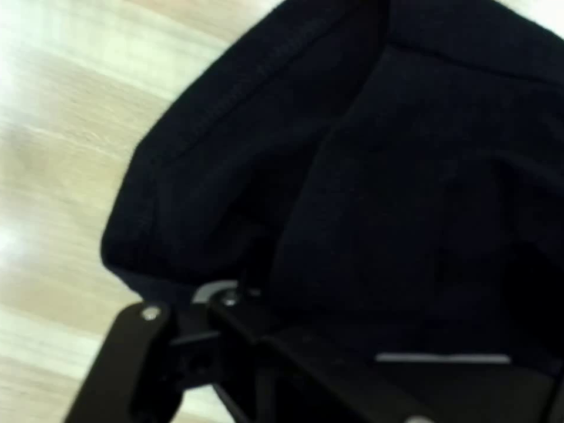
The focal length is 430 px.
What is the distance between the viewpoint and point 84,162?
6.42 inches

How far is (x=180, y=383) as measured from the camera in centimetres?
11.3

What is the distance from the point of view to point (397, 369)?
8.8cm

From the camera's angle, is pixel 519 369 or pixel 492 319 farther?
pixel 492 319

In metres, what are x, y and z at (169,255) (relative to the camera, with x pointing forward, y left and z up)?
(0.150, 0.038, -0.015)

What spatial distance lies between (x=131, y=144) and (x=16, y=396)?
0.129 m

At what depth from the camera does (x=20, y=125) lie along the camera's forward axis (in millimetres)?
160

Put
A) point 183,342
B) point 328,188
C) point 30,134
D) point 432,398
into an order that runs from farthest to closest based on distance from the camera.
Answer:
point 30,134
point 328,188
point 183,342
point 432,398

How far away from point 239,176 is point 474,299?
0.303ft

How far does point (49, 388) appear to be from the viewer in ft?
0.646

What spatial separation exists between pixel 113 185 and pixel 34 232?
38 millimetres

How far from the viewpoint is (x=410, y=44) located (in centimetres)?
13.6

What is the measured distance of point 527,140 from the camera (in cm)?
13.6

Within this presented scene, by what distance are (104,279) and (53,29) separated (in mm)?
93

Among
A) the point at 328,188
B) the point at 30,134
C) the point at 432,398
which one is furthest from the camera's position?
the point at 30,134

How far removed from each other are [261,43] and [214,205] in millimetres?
56

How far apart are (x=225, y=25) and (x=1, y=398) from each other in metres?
0.187

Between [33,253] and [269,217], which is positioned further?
[33,253]

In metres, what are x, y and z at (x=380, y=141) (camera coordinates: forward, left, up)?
(0.137, -0.032, 0.022)

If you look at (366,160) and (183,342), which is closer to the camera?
(183,342)

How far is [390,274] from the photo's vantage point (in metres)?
0.141

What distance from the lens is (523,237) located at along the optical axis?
142 millimetres

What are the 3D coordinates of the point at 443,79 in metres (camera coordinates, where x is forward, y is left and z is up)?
(0.137, -0.053, 0.043)
